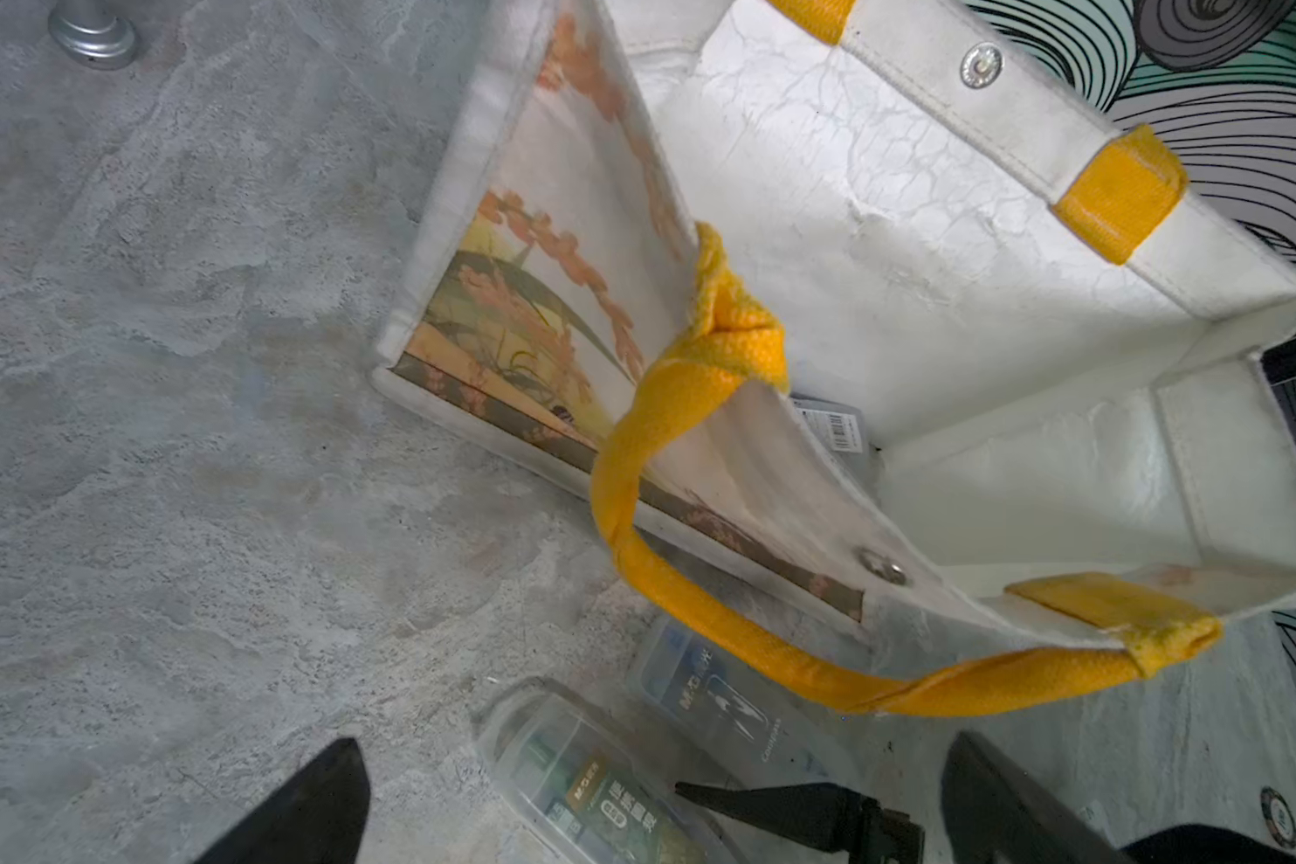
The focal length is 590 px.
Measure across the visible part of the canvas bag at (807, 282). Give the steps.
True size ≈ 24.7 cm
Endpoints: (484, 34), (1239, 615)
Size in pixels = √((1239 − 484)² + (615 − 34)²) = 953 px
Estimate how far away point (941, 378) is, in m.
0.310
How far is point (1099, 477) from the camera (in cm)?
23.5
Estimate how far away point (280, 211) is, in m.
0.293
